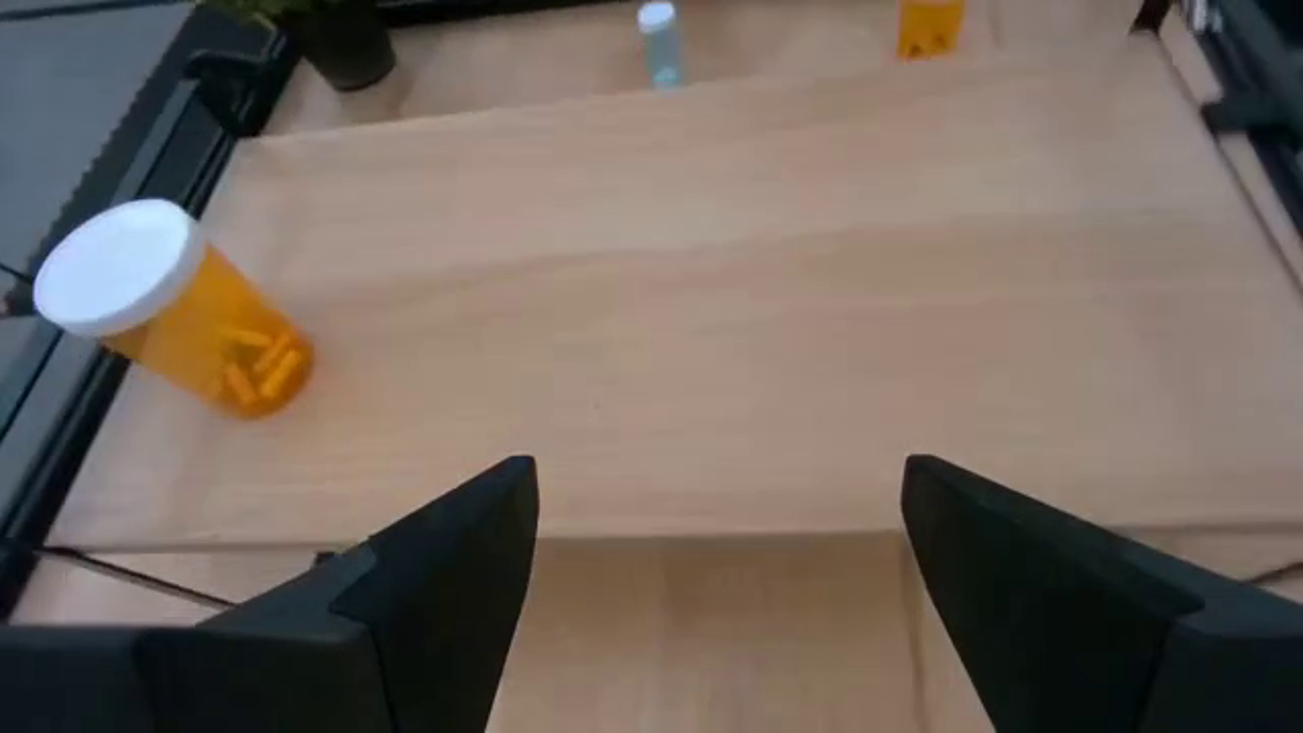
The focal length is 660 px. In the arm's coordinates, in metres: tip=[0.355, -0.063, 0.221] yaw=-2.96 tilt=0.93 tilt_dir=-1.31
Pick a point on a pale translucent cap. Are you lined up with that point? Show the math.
Pale translucent cap: at (119, 267)
Spot straight below the gripper: (736, 684)
Error right in the picture ≈ -0.166 m
Error up in the picture ≈ 0.082 m
Picture right, in the arm's axes = (cos(yaw), sin(yaw)) = (cos(-2.96), sin(-2.96)) = (-0.984, -0.181)
Picture up, in the arm's axes = (-sin(yaw), cos(yaw)) = (0.181, -0.984)
Move = error right × picture right + error up × picture up = -0.166 × (-0.984, -0.181) + 0.082 × (0.181, -0.984) = (0.178, -0.051) m
Goal = tip + move = (0.355, -0.063) + (0.178, -0.051) = (0.533, -0.114) m
Length of the move = √(0.178² + (-0.051)²) = 0.185 m
Lined up (within 0.02 m)? 0.185 ≥ 0.02, so no
